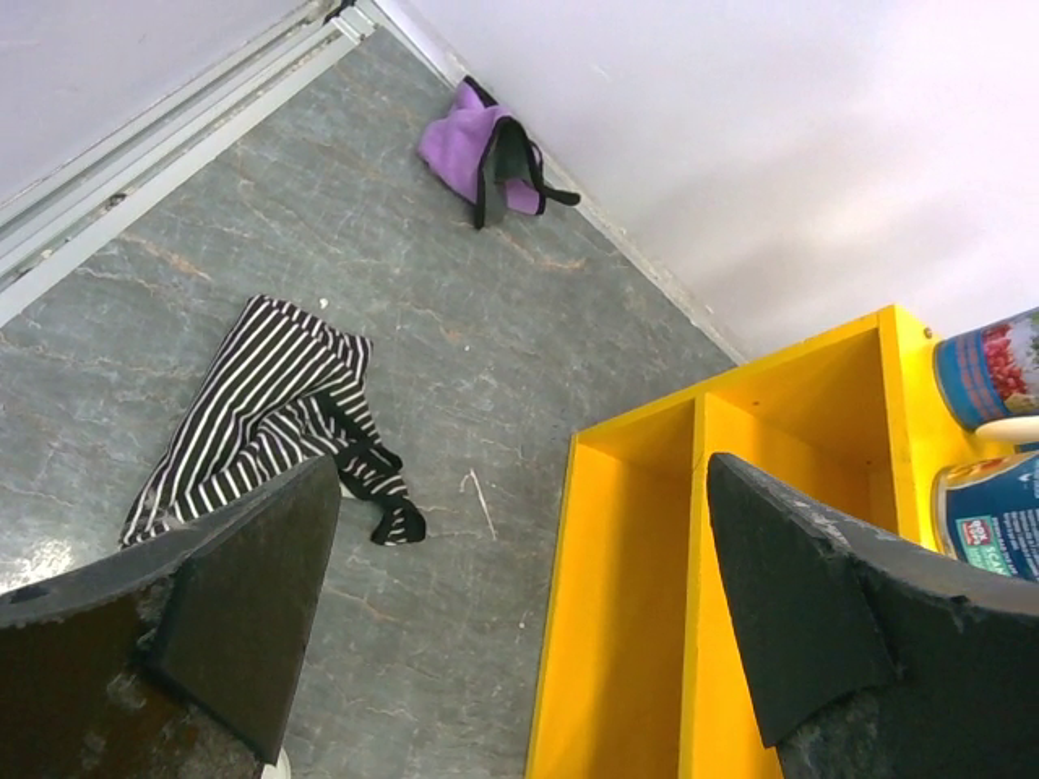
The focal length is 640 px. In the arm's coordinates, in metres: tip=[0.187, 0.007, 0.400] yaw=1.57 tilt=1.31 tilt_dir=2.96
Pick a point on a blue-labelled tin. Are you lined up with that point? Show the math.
Blue-labelled tin: at (986, 369)
Where the gripper would land if lowered straight down: (222, 585)
Gap right in the picture ≈ 0.342 m
Gap up in the picture ≈ 0.111 m
Picture right, in the arm's axes = (cos(yaw), sin(yaw)) = (cos(1.57), sin(1.57)) = (0.001, 1.000)
Picture up, in the arm's axes = (-sin(yaw), cos(yaw)) = (-1.000, 0.001)
Move = gap right · picture right + gap up · picture up = 0.342 · (0.001, 1.000) + 0.111 · (-1.000, 0.001) = (-0.111, 0.342) m
Target = tip + move = (0.187, 0.007) + (-0.111, 0.342) = (0.076, 0.349) m
Length of the move = √((-0.111)² + 0.342²) = 0.360 m
Lined up (within 0.02 m)? 0.360 ≥ 0.02, so no
